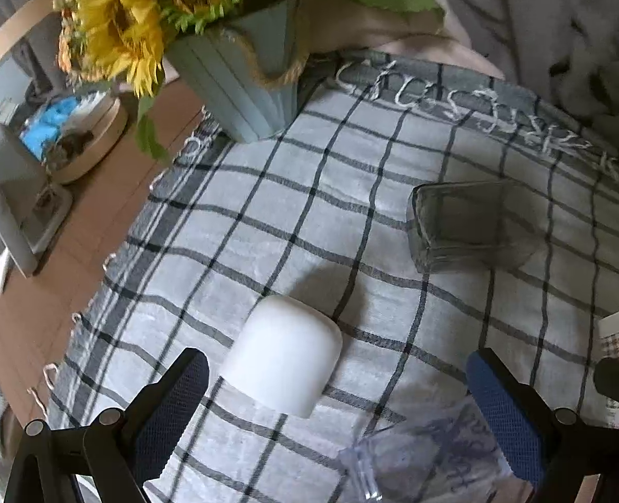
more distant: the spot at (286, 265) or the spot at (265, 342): The spot at (286, 265)
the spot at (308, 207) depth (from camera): 0.29 meters
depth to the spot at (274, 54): 0.24 meters
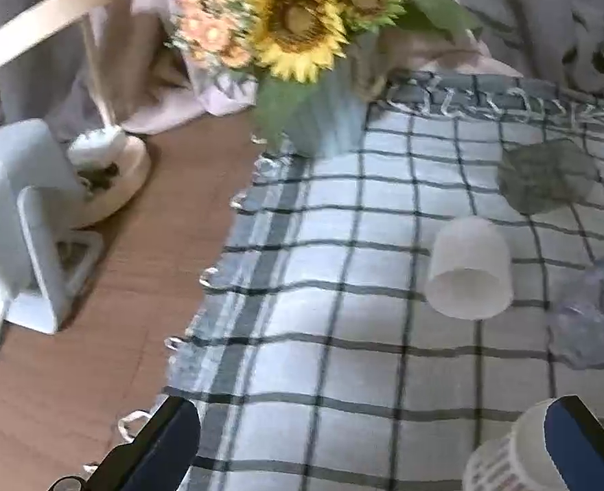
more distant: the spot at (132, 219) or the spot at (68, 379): The spot at (132, 219)
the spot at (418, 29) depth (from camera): 0.46 meters
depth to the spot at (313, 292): 0.37 meters
